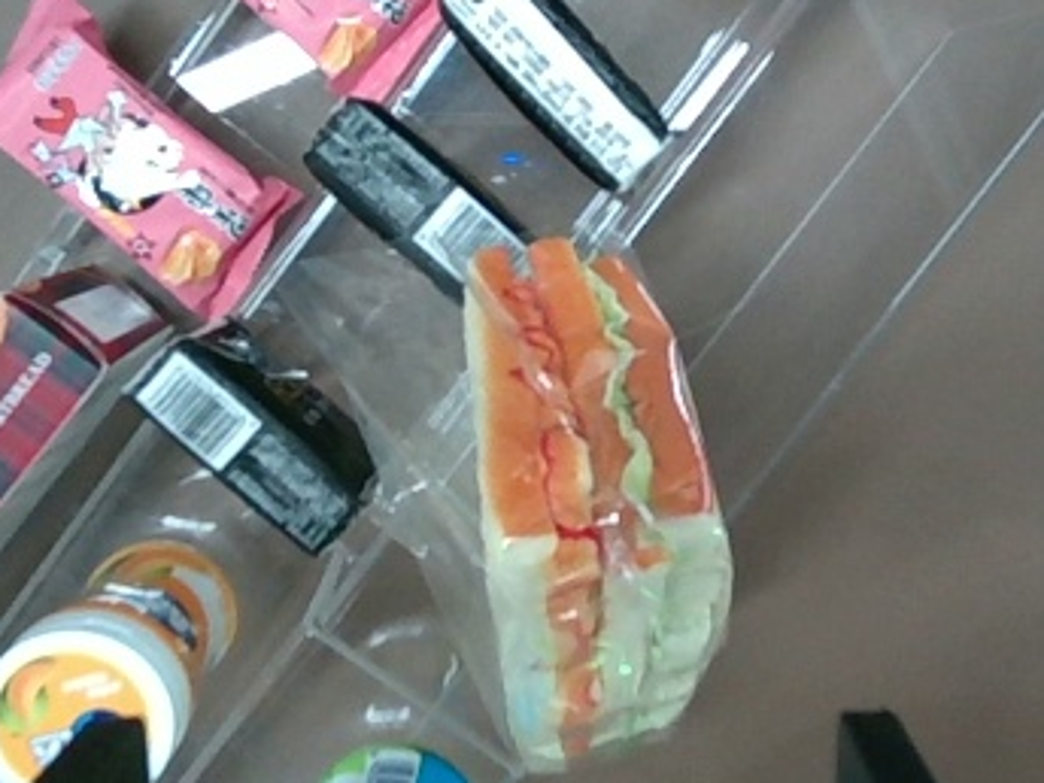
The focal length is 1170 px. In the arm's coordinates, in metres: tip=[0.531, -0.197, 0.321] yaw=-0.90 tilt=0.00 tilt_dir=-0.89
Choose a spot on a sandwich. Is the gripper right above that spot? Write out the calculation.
Sandwich: at (608, 562)
Spot straight below the gripper: (528, 550)
Offset right in the picture ≈ 0.015 m
Offset up in the picture ≈ -0.003 m
Picture right, in the arm's axes = (cos(yaw), sin(yaw)) = (cos(-0.90), sin(-0.90)) = (0.622, -0.783)
Picture up, in the arm's axes = (-sin(yaw), cos(yaw)) = (0.783, 0.622)
Move = offset right · picture right + offset up · picture up = 0.015 · (0.622, -0.783) + (-0.003) · (0.783, 0.622) = (0.007, -0.014) m
Target = tip + move = (0.531, -0.197) + (0.007, -0.014) = (0.538, -0.211) m
Distance to move = √(0.007² + (-0.014)²) = 0.016 m
Lined up (within 0.02 m)? 0.016 < 0.02, so yes
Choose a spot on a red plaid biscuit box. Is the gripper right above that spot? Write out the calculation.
Red plaid biscuit box: at (40, 350)
Spot straight below the gripper: (528, 550)
Offset right in the picture ≈ -0.156 m
Offset up in the picture ≈ 0.022 m
Picture right, in the arm's axes = (cos(yaw), sin(yaw)) = (cos(-0.90), sin(-0.90)) = (0.622, -0.783)
Picture up, in the arm's axes = (-sin(yaw), cos(yaw)) = (0.783, 0.622)
Move = offset right · picture right + offset up · picture up = -0.156 · (0.622, -0.783) + 0.022 · (0.783, 0.622) = (-0.080, 0.136) m
Target = tip + move = (0.531, -0.197) + (-0.080, 0.136) = (0.451, -0.061) m
Distance to move = √((-0.080)² + 0.136²) = 0.158 m
Lined up (within 0.02 m)? 0.158 ≥ 0.02, so no
